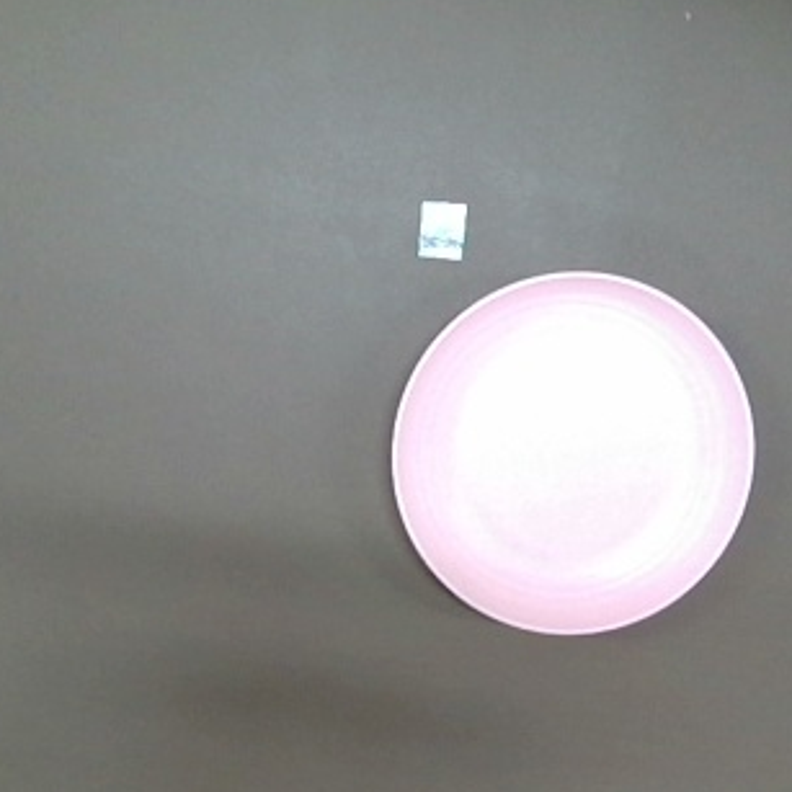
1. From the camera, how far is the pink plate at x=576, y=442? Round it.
56 centimeters.
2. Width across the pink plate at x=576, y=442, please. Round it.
20 centimeters
